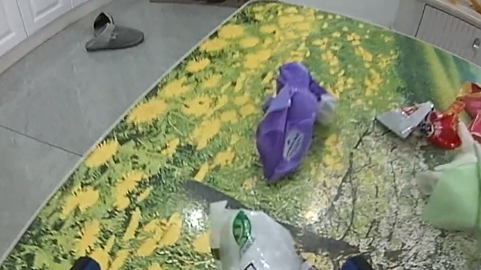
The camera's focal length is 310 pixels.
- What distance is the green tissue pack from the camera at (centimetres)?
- 14.2 centimetres, roughly.
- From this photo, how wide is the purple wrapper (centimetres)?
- Just about 3.4 centimetres.
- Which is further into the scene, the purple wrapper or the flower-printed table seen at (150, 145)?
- The flower-printed table is further away.
